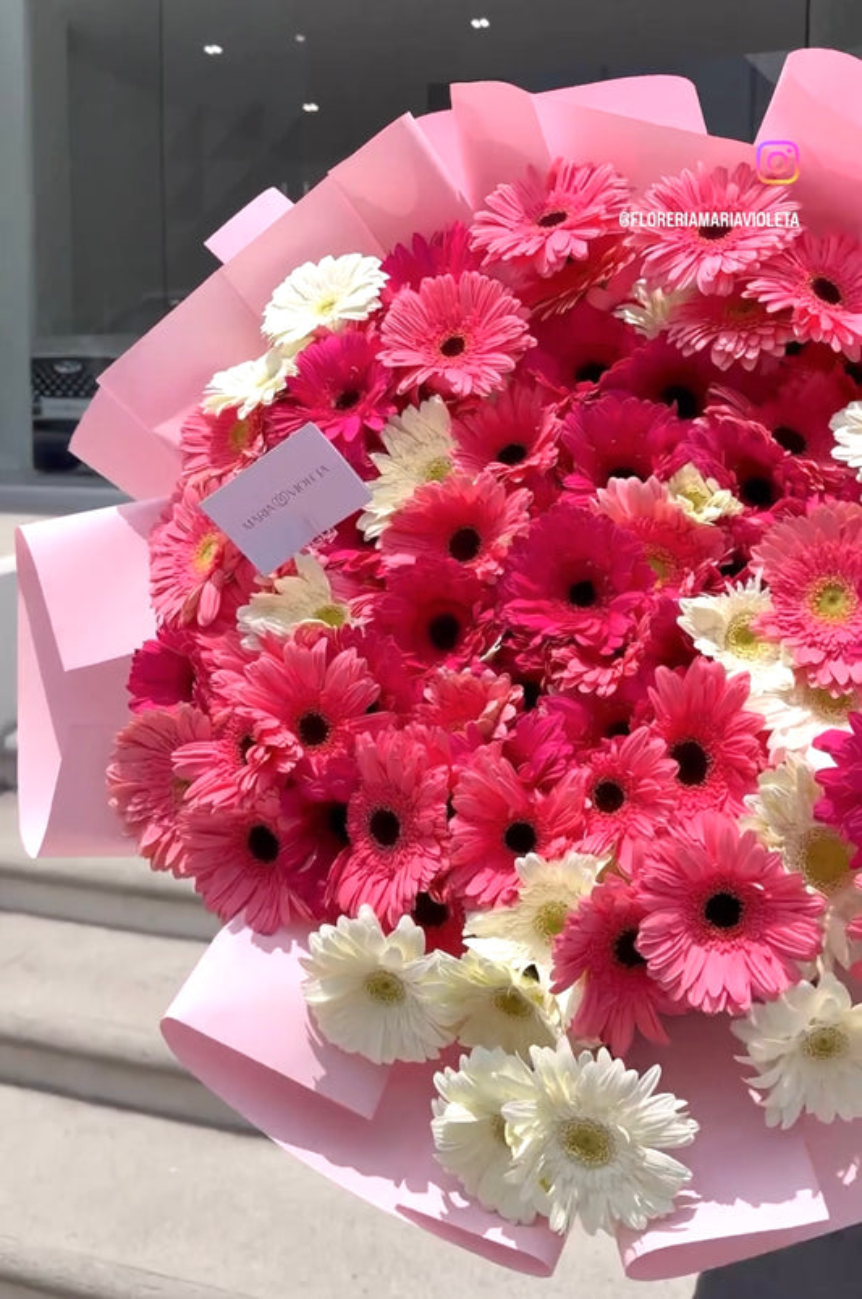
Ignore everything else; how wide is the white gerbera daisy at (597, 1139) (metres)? 0.110 metres
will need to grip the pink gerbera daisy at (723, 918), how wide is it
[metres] 0.098 metres
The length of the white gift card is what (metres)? 0.087 metres
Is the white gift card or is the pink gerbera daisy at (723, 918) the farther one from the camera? the white gift card
